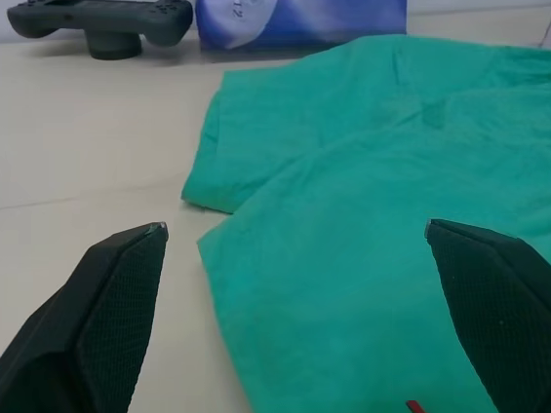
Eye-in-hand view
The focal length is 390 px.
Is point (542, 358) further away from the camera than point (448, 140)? nope
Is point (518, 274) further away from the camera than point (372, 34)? nope
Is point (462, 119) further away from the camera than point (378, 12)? nope
